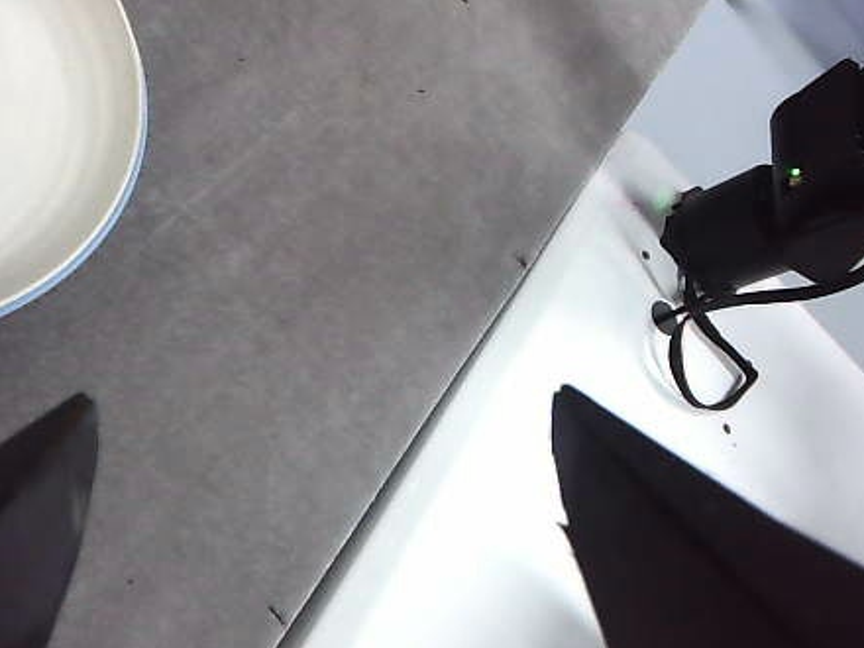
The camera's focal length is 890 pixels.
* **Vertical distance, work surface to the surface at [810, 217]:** 4.0 in
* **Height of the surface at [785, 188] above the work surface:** 3.8 in
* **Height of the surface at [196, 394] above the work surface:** 0.0 in
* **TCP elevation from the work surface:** 8.9 in
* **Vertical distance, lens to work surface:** 13.1 in
